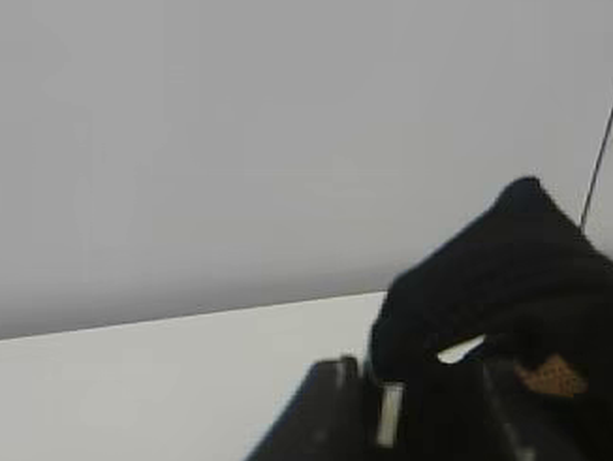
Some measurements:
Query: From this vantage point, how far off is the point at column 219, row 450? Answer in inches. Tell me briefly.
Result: Close to 16.7 in.
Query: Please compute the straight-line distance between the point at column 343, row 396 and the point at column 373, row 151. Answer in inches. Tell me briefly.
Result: Looks like 16.1 in.
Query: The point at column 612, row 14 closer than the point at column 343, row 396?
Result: nope
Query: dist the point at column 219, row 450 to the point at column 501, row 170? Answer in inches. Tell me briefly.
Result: Around 9.4 in, point to point.
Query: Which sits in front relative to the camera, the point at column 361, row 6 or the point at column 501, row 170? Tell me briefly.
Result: The nearer one is the point at column 361, row 6.
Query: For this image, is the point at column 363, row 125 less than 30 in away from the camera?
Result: yep
